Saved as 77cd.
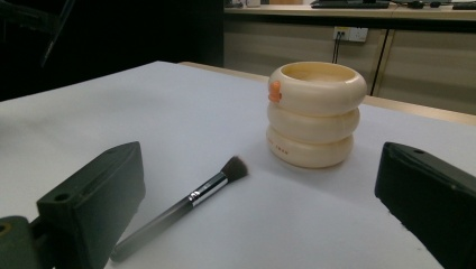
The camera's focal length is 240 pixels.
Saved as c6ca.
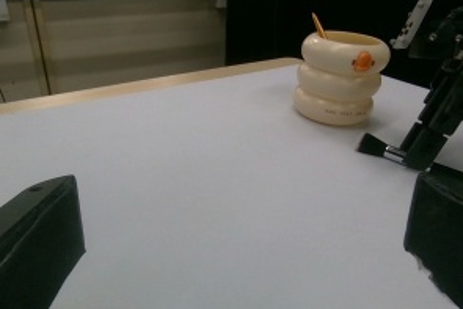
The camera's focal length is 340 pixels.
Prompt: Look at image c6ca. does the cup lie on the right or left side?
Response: right

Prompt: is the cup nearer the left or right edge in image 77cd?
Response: right

